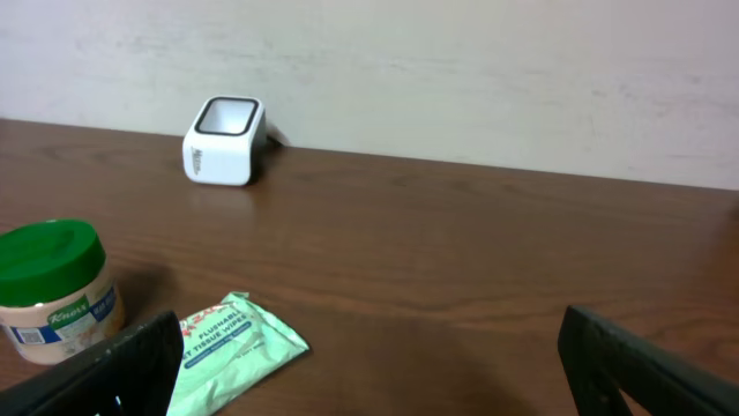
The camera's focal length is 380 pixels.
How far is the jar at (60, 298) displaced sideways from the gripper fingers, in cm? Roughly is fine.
left 19
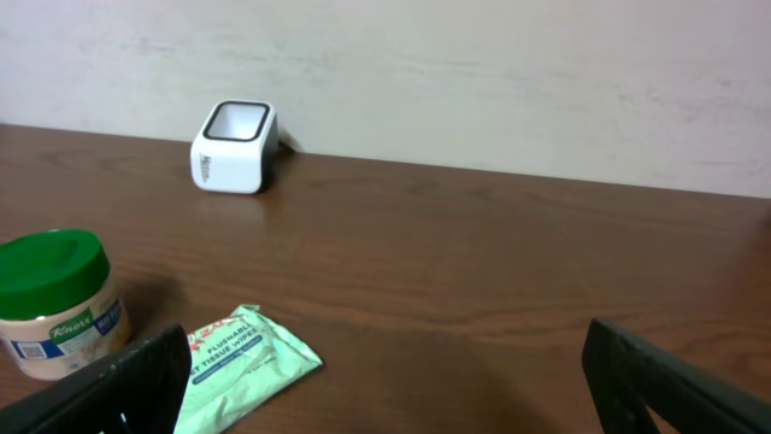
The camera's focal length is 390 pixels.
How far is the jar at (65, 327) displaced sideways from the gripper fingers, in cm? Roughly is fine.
left 19
